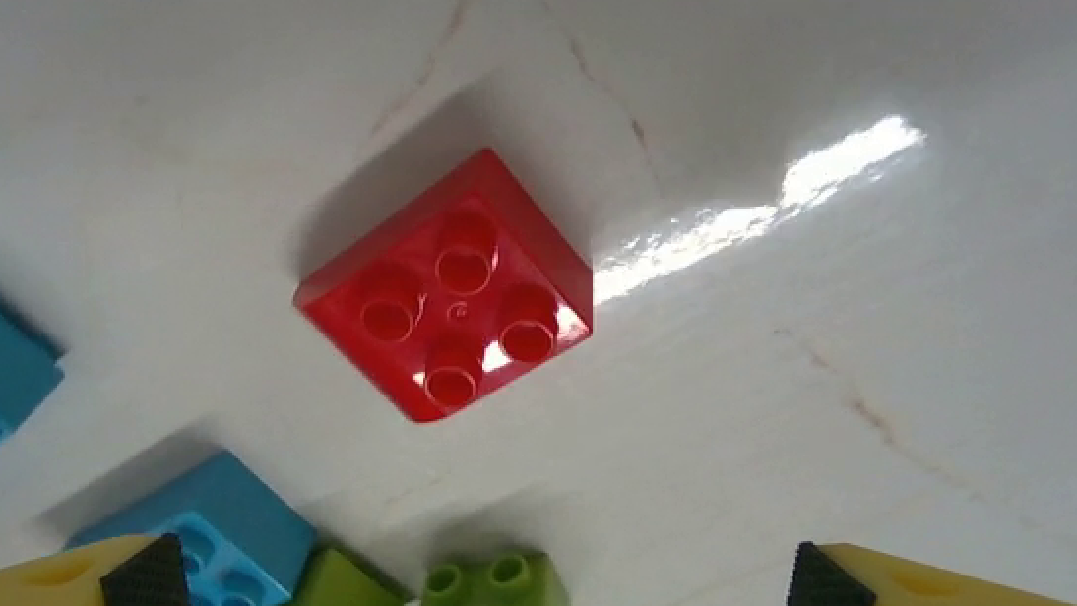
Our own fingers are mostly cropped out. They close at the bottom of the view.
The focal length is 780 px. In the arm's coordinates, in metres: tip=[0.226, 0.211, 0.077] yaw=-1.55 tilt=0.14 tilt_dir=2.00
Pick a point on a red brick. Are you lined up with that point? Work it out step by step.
Red brick: pixel (445, 286)
Spot straight below the gripper: (520, 377)
Error right in the picture ≈ -0.013 m
Error up in the picture ≈ 0.018 m
Picture right, in the arm's axes = (cos(yaw), sin(yaw)) = (cos(-1.55), sin(-1.55)) = (0.021, -1.000)
Picture up, in the arm's axes = (-sin(yaw), cos(yaw)) = (1.000, 0.021)
Move = error right × picture right + error up × picture up = -0.013 × (0.021, -1.000) + 0.018 × (1.000, 0.021) = (0.018, 0.013) m
Goal = tip + move = (0.226, 0.211) + (0.018, 0.013) = (0.244, 0.224) m
Length of the move = √(0.018² + 0.013²) = 0.022 m
Lined up (within 0.02 m)? 0.022 ≥ 0.02, so no
